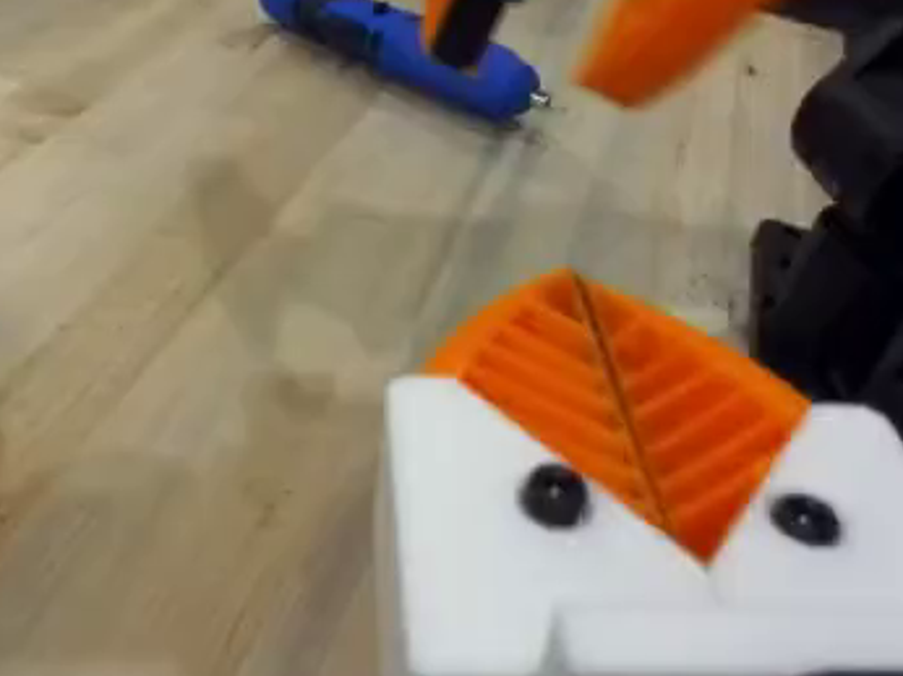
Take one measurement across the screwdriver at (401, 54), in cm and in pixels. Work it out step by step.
True size ≈ 4.7 cm
Endpoints: (392, 79), (417, 13)
Size in pixels = √((417 - 392)² + (79 - 13)²) = 71 px
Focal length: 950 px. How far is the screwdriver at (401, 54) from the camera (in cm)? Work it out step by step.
Depth = focal length × true size / size in pixels = 950 × 4.7 / 71 = 62.9 cm
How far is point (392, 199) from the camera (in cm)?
52.5
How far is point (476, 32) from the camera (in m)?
0.299
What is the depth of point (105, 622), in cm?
30.4
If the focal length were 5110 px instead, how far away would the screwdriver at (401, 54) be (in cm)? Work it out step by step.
Depth = focal length × true size / size in pixels = 5110 × 4.7 / 71 = 338.3 cm
